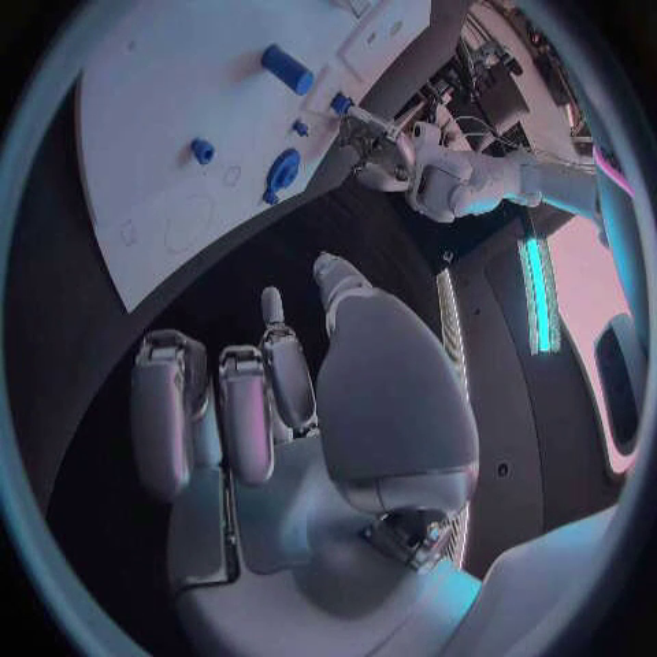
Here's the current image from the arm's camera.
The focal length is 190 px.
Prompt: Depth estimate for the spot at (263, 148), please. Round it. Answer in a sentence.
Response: It's 17 centimeters away.

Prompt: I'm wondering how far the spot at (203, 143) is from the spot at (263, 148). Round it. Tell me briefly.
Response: Roughly 11 centimeters in a straight line.

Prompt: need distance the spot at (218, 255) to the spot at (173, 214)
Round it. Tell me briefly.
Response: Just about 17 centimeters.

